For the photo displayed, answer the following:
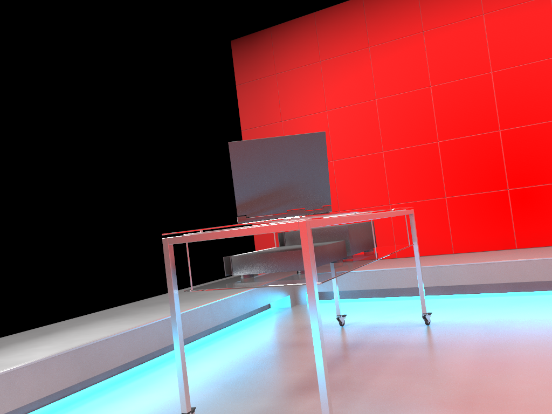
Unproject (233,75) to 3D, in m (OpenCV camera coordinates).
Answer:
(-0.46, -1.43, 5.17)

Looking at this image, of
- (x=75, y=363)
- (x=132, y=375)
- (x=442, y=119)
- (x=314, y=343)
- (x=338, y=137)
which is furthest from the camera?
(x=338, y=137)

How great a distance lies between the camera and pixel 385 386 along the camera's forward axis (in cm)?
186

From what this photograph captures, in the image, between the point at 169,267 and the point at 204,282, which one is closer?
the point at 169,267

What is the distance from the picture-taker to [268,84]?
5013 mm

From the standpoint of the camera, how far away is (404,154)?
4380 mm

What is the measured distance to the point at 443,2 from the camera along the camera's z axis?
4197 mm

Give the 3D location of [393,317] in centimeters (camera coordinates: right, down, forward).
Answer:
(76, 71, 309)

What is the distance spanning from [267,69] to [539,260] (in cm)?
316

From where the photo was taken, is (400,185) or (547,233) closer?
(547,233)

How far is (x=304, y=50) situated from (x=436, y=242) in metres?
2.29

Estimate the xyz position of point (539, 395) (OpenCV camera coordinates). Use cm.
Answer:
(89, 63, 160)

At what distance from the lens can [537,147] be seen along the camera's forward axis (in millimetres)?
3885

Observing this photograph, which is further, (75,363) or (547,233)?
(547,233)

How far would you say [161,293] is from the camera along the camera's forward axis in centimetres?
375

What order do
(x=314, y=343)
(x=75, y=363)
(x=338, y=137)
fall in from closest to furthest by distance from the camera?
(x=314, y=343) < (x=75, y=363) < (x=338, y=137)

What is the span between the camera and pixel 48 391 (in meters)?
1.94

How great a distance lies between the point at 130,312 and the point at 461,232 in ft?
9.27

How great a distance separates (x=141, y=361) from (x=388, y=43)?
136 inches

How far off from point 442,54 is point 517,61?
24.0 inches

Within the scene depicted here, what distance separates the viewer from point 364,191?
15.0 feet

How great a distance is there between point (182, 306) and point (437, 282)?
184 cm

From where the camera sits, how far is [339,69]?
4.65 metres
